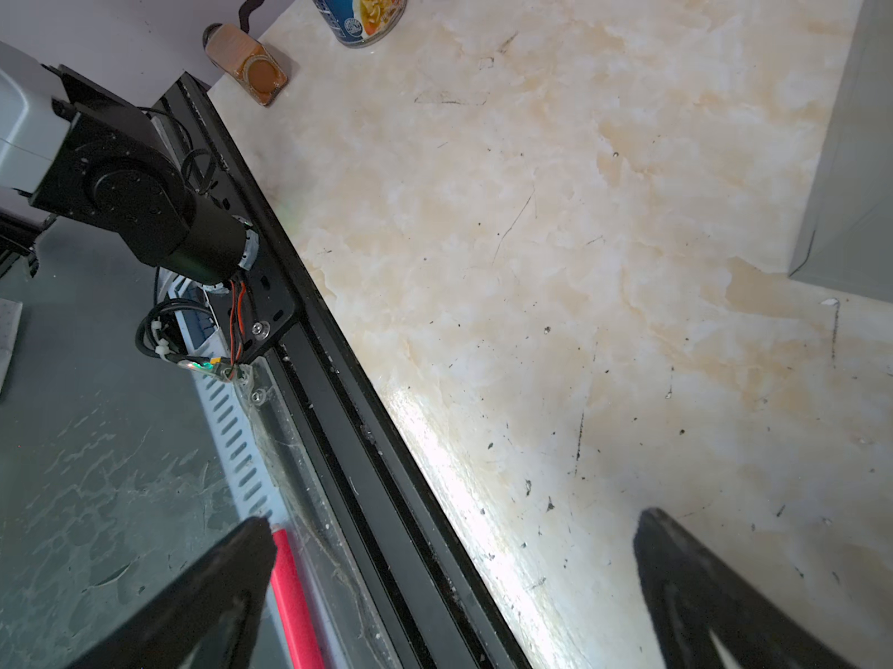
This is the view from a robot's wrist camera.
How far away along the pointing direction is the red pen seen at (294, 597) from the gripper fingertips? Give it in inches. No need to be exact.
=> The red pen seen at (294, 597) is 3 inches ahead.
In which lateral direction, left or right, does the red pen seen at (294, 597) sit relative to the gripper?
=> I'd say left.
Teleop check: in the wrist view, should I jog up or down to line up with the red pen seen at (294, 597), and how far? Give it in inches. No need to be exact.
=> Roughly 7 inches down.
